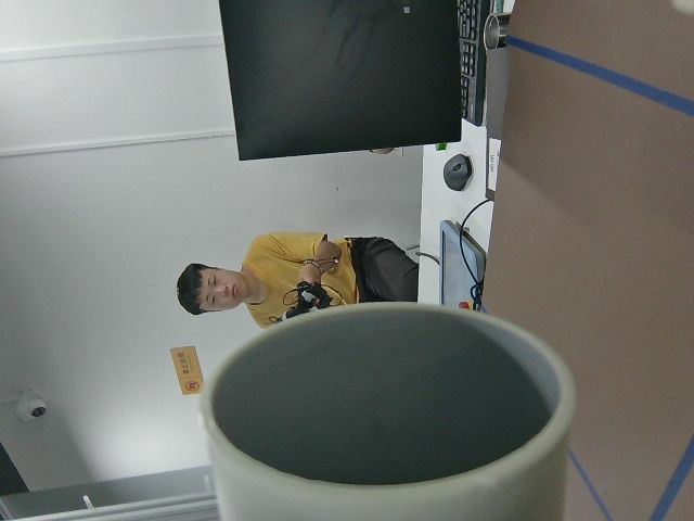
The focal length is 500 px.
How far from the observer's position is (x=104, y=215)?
259.2 cm

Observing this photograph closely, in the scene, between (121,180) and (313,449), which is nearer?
(313,449)

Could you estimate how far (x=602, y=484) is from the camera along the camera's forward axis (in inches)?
20.54

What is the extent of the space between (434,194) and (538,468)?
1.289 m

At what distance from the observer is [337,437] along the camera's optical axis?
0.152m

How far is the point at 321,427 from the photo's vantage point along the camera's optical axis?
0.151 metres

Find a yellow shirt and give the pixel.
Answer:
(292, 283)

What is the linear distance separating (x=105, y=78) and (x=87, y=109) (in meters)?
0.173

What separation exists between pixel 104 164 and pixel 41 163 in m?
0.291

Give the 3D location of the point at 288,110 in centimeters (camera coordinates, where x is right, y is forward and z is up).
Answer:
(-7.8, 66.3, 19.6)

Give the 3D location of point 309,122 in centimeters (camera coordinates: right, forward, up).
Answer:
(-5.2, 67.1, 18.3)

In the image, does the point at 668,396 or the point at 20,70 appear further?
the point at 20,70

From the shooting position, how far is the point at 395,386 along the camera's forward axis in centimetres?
15.2

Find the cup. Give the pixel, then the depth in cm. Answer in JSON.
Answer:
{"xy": [389, 433], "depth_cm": 15.3}

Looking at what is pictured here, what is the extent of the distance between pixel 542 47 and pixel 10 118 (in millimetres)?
2572

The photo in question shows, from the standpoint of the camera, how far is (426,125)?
2.314 ft

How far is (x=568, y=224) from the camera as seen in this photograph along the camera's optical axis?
0.530m

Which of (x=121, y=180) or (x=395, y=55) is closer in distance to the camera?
(x=395, y=55)

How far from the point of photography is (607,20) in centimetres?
43.0
